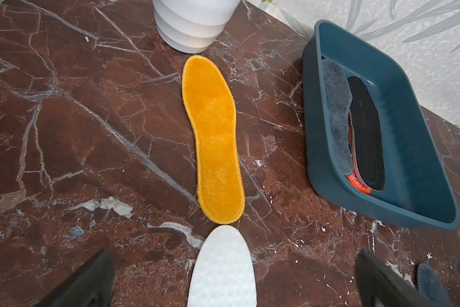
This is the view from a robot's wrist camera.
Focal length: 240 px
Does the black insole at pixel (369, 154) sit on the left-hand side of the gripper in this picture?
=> no
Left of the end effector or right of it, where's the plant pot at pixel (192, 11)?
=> I'd say left.
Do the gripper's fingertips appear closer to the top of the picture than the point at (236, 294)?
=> Yes.
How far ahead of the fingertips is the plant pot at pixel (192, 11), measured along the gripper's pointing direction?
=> The plant pot at pixel (192, 11): 269 millimeters.
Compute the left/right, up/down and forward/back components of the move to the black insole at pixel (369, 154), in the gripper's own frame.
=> Move 222 millimeters right, 128 millimeters down and 275 millimeters forward.
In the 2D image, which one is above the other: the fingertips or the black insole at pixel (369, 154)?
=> The black insole at pixel (369, 154) appears above the fingertips in the 2D image.
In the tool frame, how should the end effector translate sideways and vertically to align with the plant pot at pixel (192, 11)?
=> To line the gripper up with the plant pot at pixel (192, 11) in its own frame, it should move 56 millimeters left and 76 millimeters up.
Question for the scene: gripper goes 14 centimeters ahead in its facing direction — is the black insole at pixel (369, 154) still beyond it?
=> yes
